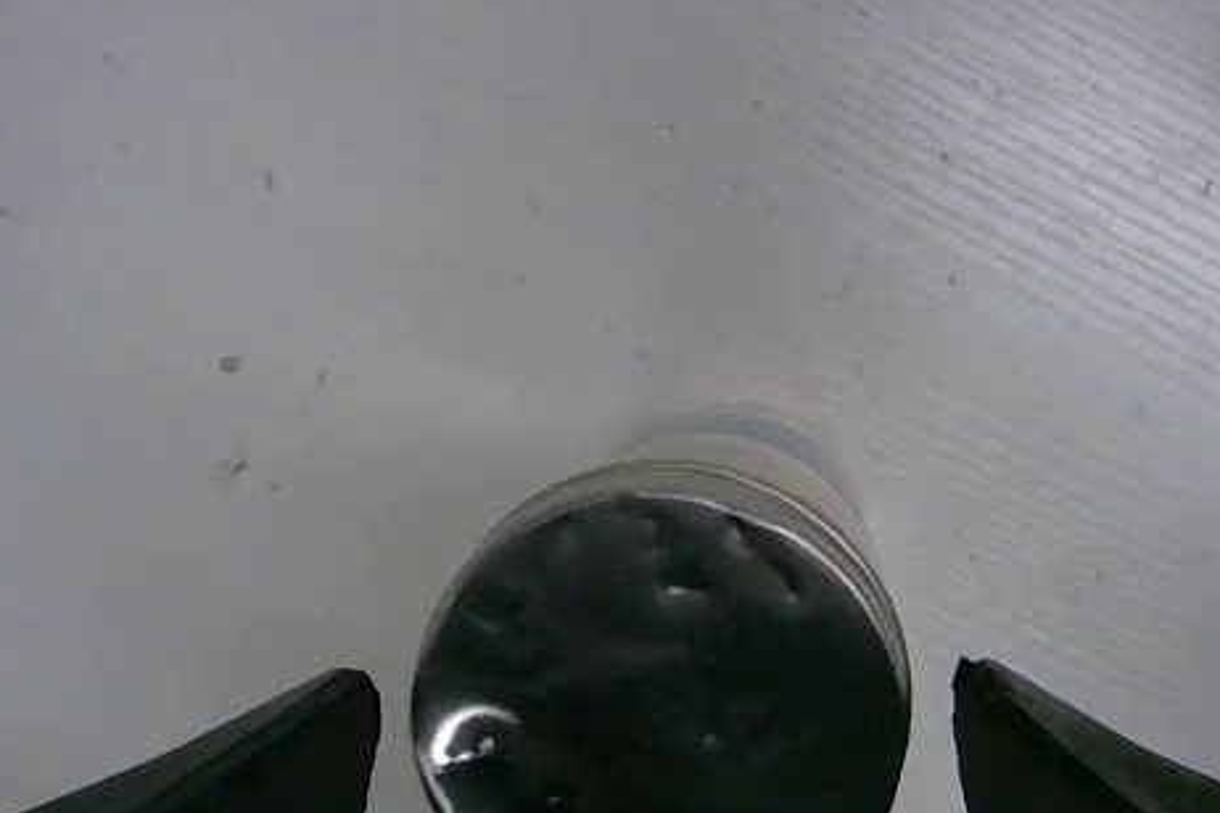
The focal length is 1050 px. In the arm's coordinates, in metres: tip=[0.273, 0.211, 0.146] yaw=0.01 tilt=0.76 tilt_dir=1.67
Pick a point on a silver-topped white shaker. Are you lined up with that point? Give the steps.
Silver-topped white shaker: at (643, 761)
Spot straight below the gripper: (663, 686)
Gap right in the picture ≈ 0.000 m
Gap up in the picture ≈ -0.005 m
Picture right, in the arm's axes = (cos(yaw), sin(yaw)) = (cos(0.01), sin(0.01)) = (1.000, 0.010)
Picture up, in the arm's axes = (-sin(yaw), cos(yaw)) = (-0.010, 1.000)
Move = gap right × picture right + gap up × picture up = 0.000 × (1.000, 0.010) + (-0.005) × (-0.010, 1.000) = (0.000, -0.005) m
Target = tip + move = (0.273, 0.211) + (0.000, -0.005) = (0.273, 0.206) m
Distance to move = √(0.000² + (-0.005)²) = 0.005 m
Lined up (within 0.02 m)? 0.005 < 0.02, so yes
